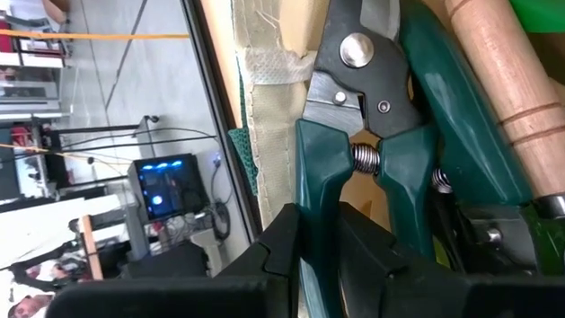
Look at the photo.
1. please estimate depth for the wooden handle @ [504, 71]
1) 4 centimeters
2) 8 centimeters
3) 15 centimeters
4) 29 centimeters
2
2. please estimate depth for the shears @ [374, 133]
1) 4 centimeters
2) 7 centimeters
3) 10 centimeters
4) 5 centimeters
3
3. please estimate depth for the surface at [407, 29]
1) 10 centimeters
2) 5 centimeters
1
